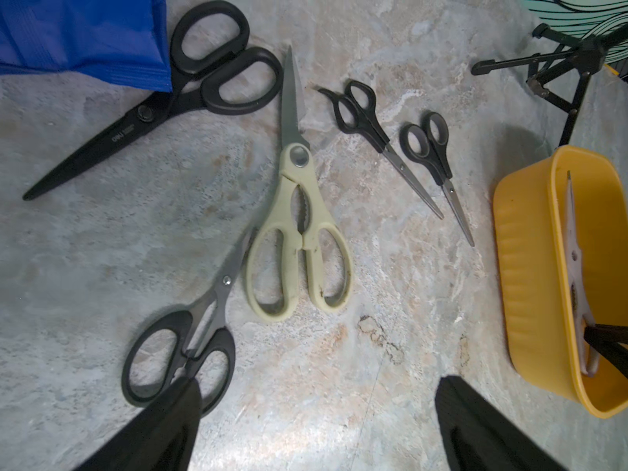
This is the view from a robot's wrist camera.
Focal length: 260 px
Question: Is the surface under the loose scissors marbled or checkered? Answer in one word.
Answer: Marbled

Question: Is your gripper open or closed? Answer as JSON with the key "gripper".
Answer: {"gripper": "open"}

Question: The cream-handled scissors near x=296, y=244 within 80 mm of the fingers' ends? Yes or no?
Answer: No.

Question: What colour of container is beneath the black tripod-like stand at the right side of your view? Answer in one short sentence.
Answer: A yellow container is beneath the stand in the view.

